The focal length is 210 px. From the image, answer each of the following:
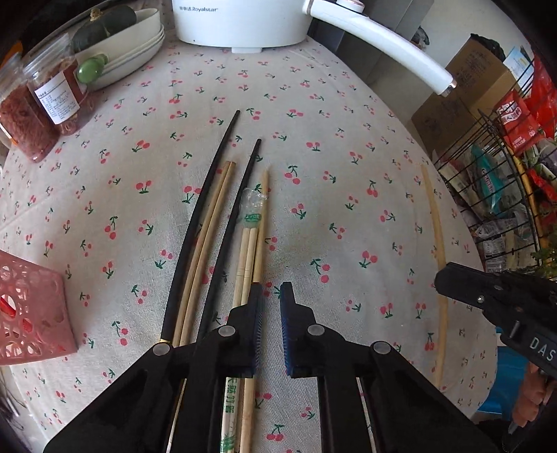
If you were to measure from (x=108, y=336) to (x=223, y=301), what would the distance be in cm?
9.5

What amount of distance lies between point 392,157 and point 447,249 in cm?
11.8

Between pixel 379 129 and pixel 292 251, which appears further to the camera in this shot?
pixel 379 129

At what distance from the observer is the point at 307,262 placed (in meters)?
0.147

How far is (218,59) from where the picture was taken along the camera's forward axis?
21.1 cm

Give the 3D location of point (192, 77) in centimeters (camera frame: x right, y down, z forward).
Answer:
(-9.9, -17.7, 19.2)

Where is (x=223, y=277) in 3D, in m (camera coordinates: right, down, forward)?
(-0.036, 0.033, 0.133)

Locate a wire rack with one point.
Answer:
(501, 194)

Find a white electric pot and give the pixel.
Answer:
(240, 20)

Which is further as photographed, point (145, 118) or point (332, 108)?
point (332, 108)

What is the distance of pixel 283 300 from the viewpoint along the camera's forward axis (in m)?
0.102

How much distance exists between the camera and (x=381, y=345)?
65mm

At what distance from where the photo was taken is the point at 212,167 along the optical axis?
0.509ft

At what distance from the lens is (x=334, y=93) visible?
225mm

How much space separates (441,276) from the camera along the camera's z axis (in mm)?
112

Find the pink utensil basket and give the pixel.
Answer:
(31,309)

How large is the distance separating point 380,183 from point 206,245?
0.164m

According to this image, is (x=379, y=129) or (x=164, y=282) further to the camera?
(x=379, y=129)

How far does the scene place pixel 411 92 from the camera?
0.994 metres

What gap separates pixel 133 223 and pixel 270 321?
0.396 ft
